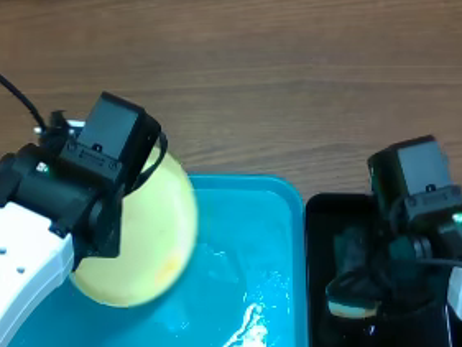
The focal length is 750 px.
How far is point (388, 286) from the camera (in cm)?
70.7
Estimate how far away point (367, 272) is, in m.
0.73
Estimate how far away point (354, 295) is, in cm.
74.2
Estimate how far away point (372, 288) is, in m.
0.74
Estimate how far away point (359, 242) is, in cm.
74.6
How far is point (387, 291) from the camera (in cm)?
72.3
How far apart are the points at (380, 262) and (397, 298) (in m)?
0.06
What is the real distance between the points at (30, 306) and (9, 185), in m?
0.08
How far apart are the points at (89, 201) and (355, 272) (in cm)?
34.0
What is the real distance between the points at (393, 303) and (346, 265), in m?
0.07
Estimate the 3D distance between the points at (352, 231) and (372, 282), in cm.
5.5
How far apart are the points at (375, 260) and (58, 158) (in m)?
0.34
